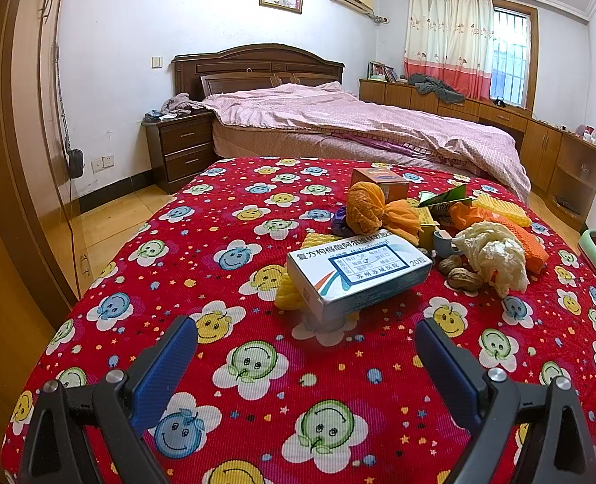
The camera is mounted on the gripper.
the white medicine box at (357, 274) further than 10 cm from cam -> Yep.
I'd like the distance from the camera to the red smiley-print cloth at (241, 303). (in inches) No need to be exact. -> Somewhere near 7 in.
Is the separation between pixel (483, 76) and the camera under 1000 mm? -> Nope.
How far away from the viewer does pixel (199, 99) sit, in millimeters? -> Roughly 1808 mm.
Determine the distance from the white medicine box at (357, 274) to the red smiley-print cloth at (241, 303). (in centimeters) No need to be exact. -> About 8 cm apart.
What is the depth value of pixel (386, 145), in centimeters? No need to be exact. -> That's 102 cm.
